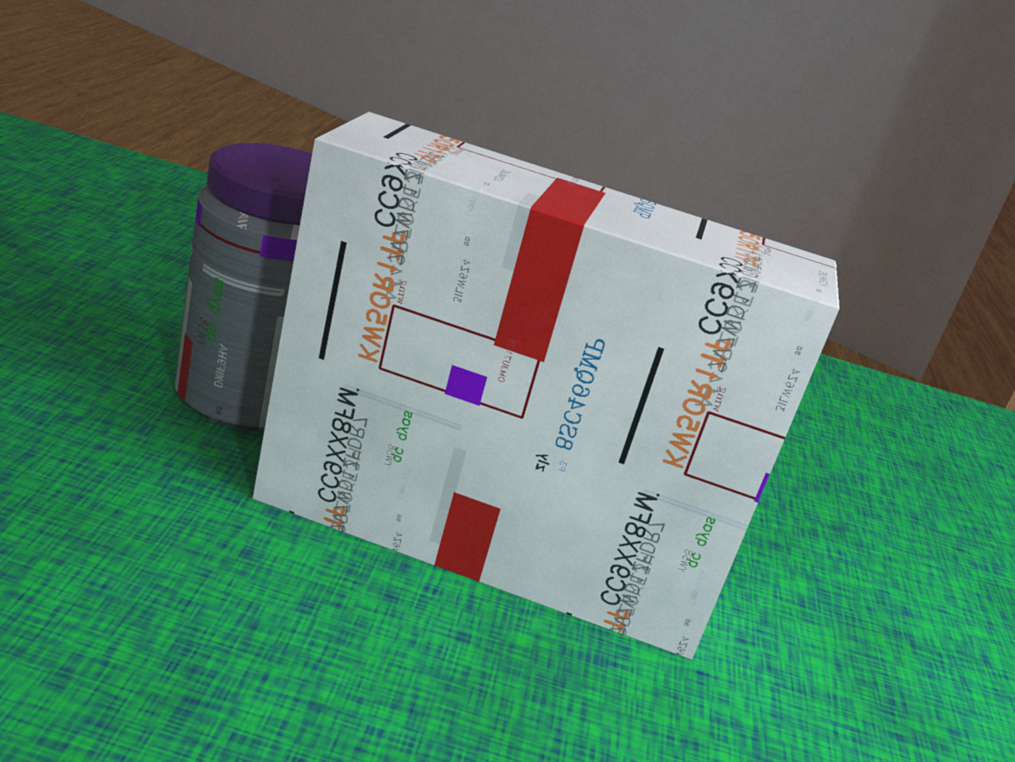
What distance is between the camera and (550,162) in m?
3.828

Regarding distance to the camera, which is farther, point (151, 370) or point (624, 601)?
point (151, 370)

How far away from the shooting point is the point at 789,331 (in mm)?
400

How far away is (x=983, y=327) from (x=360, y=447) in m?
1.695

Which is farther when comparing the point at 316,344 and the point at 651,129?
the point at 651,129

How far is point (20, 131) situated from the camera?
809 mm

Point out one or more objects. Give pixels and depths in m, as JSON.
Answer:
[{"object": "jar", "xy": [240, 281], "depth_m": 0.494}]

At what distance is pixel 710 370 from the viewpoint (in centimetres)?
41.3

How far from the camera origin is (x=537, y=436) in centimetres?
44.2

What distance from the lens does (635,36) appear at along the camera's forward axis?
354.2 centimetres

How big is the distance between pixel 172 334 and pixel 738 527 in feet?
1.074

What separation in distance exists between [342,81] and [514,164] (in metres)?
3.962

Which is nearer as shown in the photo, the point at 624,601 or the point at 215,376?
the point at 624,601

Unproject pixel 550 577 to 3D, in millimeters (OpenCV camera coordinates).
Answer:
(18, 82, 466)

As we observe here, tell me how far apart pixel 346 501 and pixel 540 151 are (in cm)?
346.8

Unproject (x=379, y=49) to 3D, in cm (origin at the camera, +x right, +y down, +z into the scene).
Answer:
(-47.0, -121.5, 408.9)

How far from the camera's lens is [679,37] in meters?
3.465

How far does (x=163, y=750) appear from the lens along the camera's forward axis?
14.13 inches
